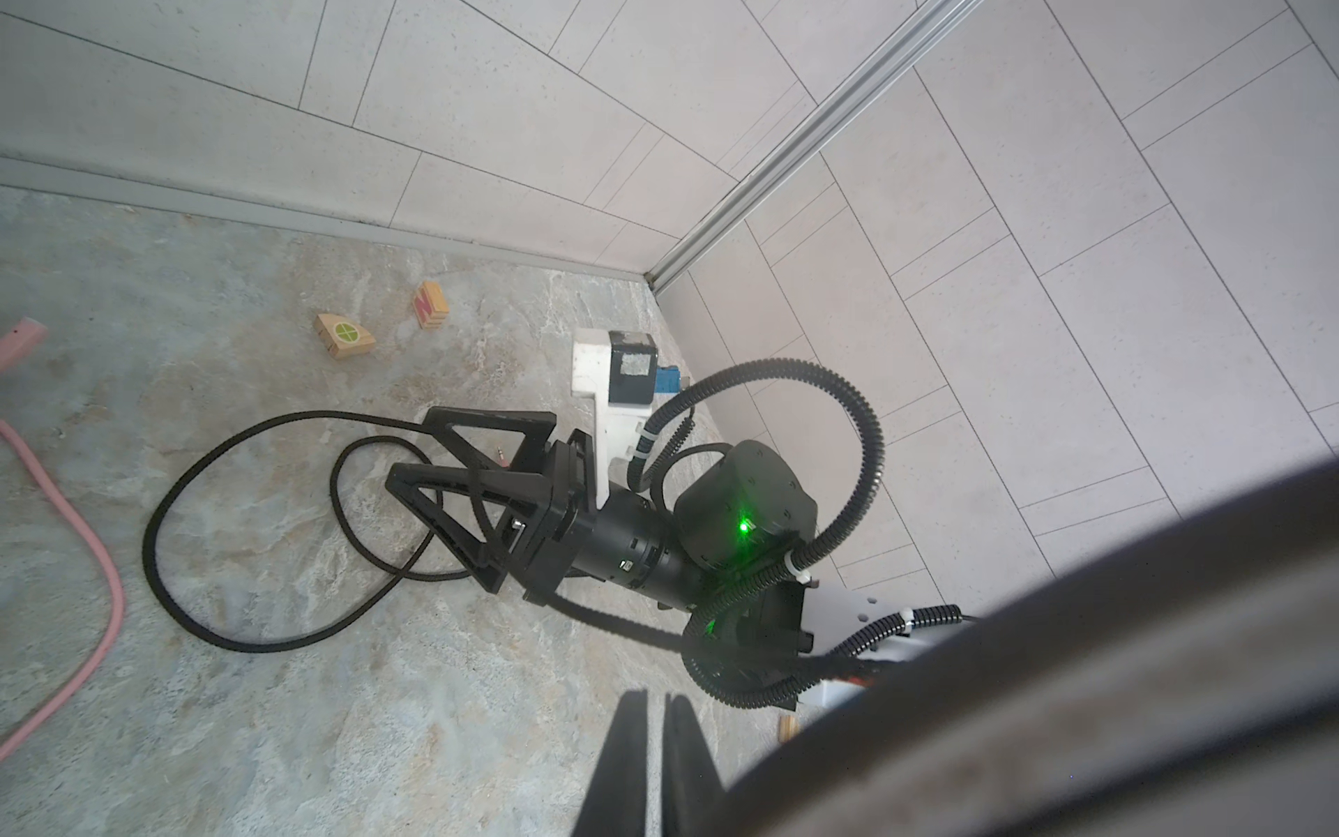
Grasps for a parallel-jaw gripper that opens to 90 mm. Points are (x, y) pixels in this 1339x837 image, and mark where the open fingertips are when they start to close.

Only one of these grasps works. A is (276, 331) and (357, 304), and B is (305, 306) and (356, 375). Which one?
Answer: B

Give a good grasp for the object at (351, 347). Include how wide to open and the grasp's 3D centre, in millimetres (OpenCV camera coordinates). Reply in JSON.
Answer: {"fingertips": [[298, 314], [386, 359]], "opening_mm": 64, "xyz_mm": [-242, -81, 374]}

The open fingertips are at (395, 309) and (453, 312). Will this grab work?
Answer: Yes

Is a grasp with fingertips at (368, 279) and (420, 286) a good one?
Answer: No

